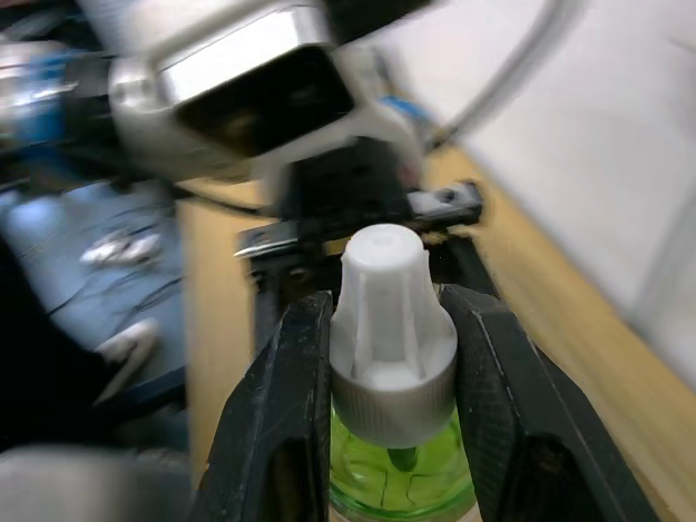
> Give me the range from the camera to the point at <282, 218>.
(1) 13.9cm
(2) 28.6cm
(1)
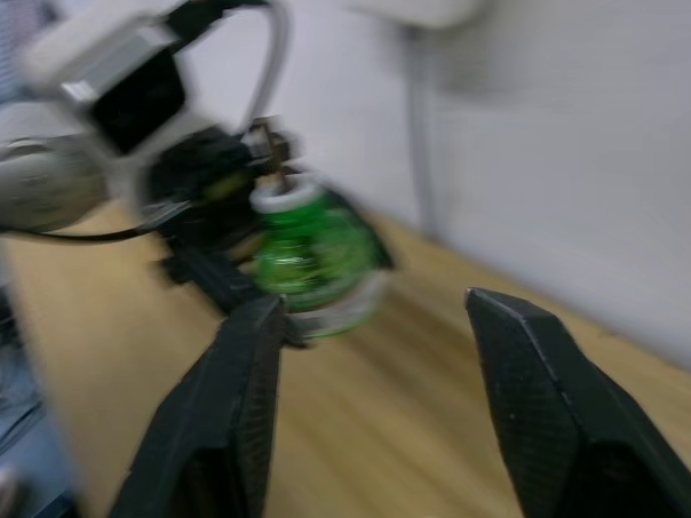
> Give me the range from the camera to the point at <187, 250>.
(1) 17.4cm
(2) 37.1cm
(1)
